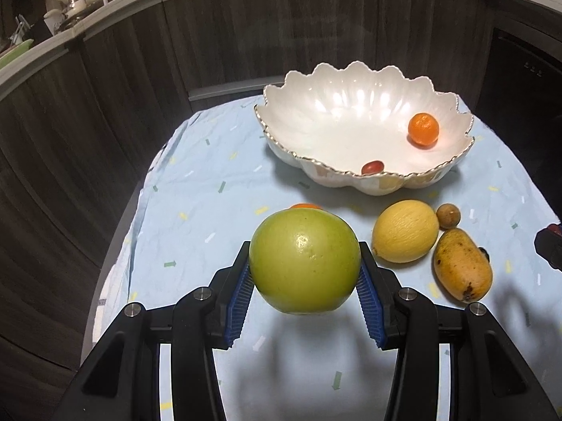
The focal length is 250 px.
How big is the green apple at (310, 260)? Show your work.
Actual size ≈ 4.3 cm
Edge pixels: (249, 260), (361, 260)
Size in the image = 361 - 249 = 112 px
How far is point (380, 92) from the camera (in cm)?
37.9
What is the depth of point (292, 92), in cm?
35.7
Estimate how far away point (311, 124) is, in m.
0.358
